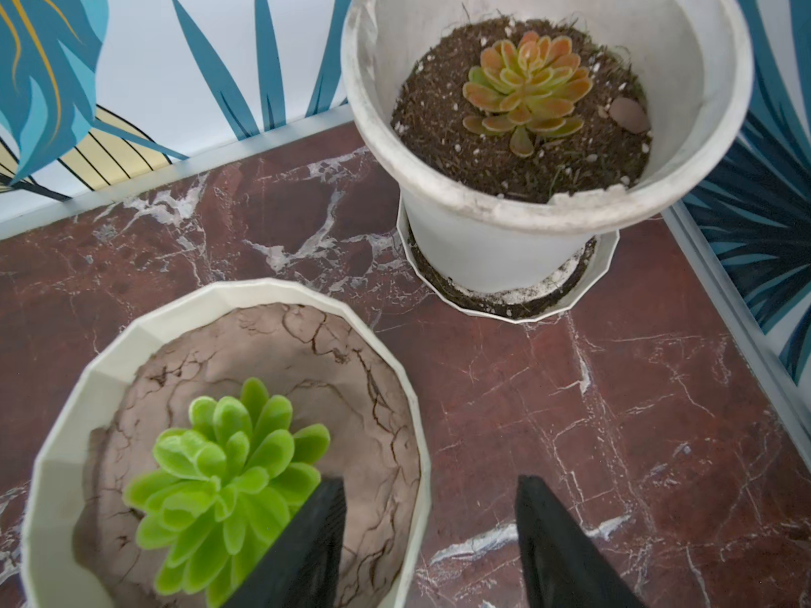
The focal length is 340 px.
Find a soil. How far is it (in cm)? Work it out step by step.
Pixel: (600, 157)
Endpoints: (399, 94), (614, 120)
Size in the image = sqrt((614 - 399)**2 + (120 - 94)**2) = 217 px
Actual size ~ 11.6 cm
Distance from the camera = focal length * actual size / size in the image = 340 * 11.6 / 217 = 18.2 cm
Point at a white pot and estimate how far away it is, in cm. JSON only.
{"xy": [668, 41], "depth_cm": 16.6}
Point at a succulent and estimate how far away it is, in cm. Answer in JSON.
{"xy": [235, 478], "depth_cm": 11.6}
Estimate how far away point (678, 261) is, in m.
0.265
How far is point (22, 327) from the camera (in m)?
0.267
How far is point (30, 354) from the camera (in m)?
0.260
